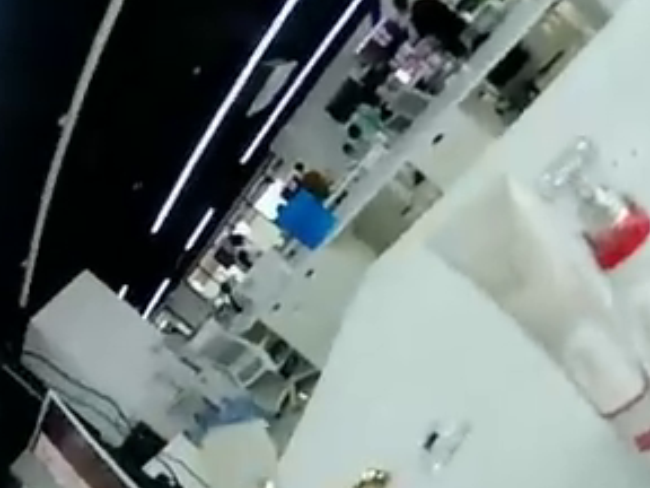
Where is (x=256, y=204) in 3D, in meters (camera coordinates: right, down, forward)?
(-0.822, -0.485, 5.694)

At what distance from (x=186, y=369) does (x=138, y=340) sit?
0.956m

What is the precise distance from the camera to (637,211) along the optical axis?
0.192 m

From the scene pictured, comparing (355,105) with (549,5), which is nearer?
(549,5)

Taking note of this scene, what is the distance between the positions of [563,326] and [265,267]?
124.82 inches

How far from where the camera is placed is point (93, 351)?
4272 mm

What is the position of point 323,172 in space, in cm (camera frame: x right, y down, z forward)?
(-0.1, -88.0, 582.4)

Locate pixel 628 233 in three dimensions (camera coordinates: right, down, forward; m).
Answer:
(0.144, -0.011, 0.191)

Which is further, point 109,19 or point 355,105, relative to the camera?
point 355,105

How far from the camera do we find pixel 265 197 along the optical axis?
18.735 feet

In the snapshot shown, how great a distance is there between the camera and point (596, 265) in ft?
0.687

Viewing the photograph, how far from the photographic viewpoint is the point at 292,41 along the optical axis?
5.562 meters

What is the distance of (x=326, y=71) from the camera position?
18.626 ft

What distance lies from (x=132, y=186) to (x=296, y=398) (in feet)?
9.228

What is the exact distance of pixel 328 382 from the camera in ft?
2.862

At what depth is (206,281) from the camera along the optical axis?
5601 millimetres

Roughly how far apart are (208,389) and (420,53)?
3884 millimetres

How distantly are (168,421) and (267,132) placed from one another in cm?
362.3

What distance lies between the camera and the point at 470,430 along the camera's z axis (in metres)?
0.398

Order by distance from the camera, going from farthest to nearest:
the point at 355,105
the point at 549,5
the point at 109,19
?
the point at 355,105, the point at 109,19, the point at 549,5

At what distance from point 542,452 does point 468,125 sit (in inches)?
85.73

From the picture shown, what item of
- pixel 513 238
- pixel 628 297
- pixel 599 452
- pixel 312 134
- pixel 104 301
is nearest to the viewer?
pixel 628 297

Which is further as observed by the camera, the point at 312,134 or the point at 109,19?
the point at 312,134
